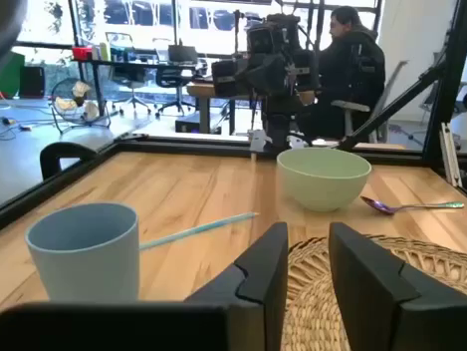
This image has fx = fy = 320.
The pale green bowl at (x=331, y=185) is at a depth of 0.478m.
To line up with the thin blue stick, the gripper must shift left.
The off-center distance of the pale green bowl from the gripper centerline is 0.063m to the right.
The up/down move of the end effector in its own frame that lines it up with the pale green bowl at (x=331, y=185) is 0.112m down.
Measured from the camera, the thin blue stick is 0.504m away.
